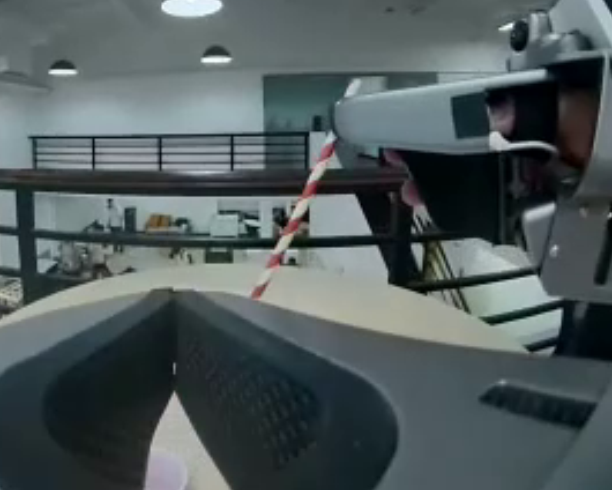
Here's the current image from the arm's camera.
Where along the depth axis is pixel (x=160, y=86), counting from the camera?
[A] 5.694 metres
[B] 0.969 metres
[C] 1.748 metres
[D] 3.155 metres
[A]
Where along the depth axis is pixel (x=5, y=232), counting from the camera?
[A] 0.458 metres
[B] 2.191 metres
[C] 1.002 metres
[C]
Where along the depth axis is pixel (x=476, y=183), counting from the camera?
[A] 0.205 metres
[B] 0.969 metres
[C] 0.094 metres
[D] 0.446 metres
[A]
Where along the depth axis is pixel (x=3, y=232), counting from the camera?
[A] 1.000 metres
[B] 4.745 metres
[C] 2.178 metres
[A]
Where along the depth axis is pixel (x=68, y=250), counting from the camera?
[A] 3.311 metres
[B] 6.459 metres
[B]
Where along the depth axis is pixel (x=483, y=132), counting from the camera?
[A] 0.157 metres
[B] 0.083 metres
[A]
